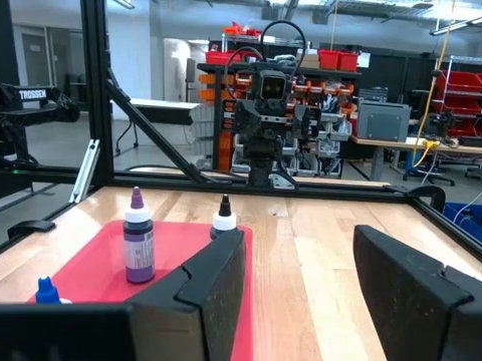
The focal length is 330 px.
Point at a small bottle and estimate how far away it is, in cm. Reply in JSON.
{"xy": [138, 225], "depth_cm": 38.2}
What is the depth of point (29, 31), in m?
3.714
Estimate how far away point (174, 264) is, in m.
0.444
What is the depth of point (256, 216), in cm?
64.9
